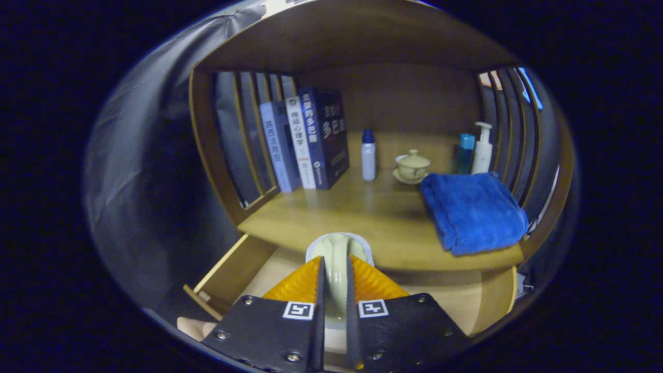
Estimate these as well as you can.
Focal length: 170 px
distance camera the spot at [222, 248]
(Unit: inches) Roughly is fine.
22 in.

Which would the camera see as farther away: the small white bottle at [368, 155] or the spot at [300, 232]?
The small white bottle at [368, 155].

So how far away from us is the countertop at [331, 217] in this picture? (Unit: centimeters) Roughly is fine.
29 cm.

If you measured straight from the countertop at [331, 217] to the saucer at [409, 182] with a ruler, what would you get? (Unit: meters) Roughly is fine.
0.19 m.

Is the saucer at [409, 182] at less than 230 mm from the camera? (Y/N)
N.

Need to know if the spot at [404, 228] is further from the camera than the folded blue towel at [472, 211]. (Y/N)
Y.

